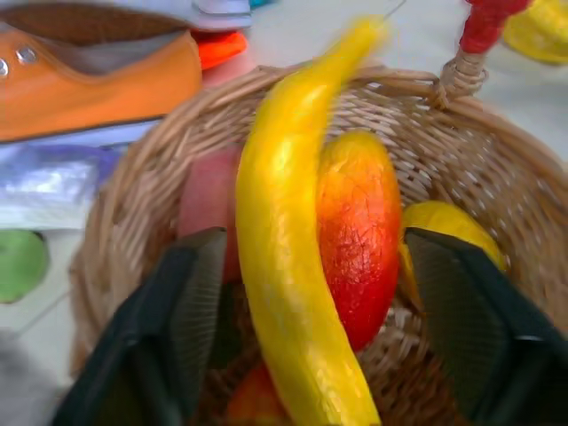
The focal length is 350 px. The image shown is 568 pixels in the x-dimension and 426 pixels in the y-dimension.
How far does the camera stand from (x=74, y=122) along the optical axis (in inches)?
9.88

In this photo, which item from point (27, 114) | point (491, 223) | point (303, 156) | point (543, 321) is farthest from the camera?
point (27, 114)

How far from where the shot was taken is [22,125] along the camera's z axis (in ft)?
0.786

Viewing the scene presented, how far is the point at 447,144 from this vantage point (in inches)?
7.12

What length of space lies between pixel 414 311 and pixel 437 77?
0.124 meters

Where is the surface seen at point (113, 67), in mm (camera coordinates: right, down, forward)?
(-128, -111, 261)

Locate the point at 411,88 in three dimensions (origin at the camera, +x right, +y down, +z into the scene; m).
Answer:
(0.064, -0.064, 0.175)

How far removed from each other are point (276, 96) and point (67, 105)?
0.628 ft

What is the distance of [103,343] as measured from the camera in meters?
0.062

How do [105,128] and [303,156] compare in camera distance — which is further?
[105,128]

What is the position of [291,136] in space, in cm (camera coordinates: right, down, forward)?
(0.3, -2.9, 13.1)

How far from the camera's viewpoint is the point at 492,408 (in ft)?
0.220

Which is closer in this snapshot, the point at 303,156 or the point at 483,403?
the point at 483,403

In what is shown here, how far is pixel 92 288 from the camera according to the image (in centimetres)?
12.2

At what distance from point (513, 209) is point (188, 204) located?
155mm

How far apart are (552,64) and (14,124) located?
48.1 cm

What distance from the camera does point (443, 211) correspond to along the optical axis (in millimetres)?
180

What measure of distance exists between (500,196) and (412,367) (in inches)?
3.83

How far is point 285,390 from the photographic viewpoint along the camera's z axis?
117mm

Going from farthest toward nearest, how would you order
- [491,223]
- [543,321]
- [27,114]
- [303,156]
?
[27,114], [491,223], [303,156], [543,321]

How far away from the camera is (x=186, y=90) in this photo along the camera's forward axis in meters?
0.283
